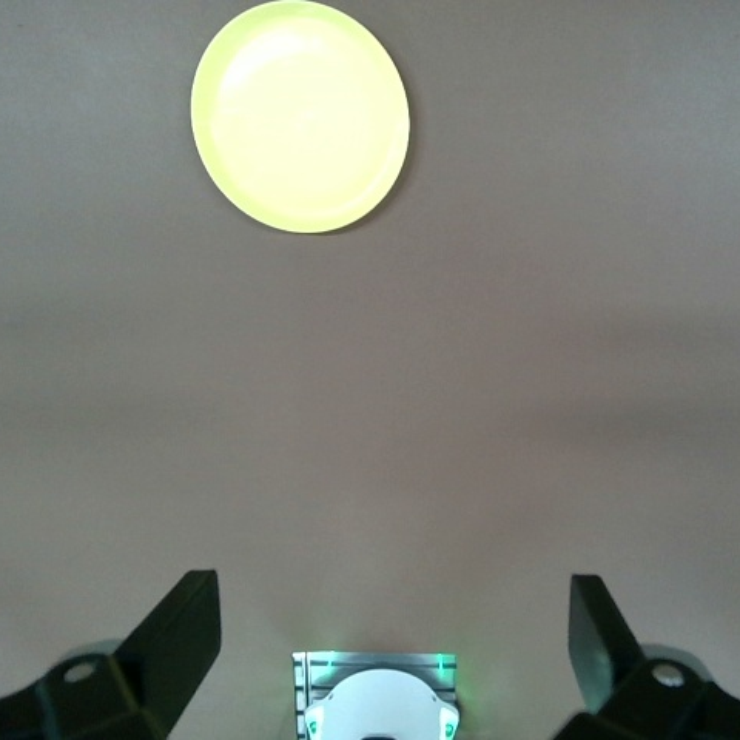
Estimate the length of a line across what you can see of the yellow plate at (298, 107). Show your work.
Physical span ≈ 18.4 cm
Edge pixels: (223, 193), (376, 40)
Span in pixels = √((376 − 223)² + (193 − 40)²) = 216 px
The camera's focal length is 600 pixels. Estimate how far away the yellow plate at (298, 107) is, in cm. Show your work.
Depth = focal length × physical span ÷ span in pixels = 600 × 18.4 ÷ 216 = 51.1 cm
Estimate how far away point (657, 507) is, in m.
0.658
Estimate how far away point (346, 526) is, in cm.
65.5
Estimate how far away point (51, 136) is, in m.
0.519
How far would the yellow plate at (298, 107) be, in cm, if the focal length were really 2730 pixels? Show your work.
Depth = focal length × physical span ÷ span in pixels = 2730 × 18.4 ÷ 216 = 232.6 cm
